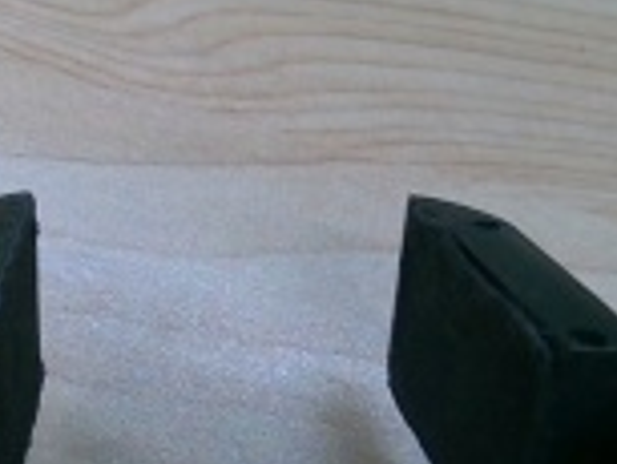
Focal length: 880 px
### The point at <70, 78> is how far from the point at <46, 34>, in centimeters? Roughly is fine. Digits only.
1

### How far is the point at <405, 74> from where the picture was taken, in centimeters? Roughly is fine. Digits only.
15

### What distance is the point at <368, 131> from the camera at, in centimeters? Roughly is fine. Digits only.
15

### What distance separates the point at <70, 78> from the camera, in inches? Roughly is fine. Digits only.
6

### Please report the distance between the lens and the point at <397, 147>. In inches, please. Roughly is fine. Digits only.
6

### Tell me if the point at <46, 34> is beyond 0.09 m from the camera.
Yes.

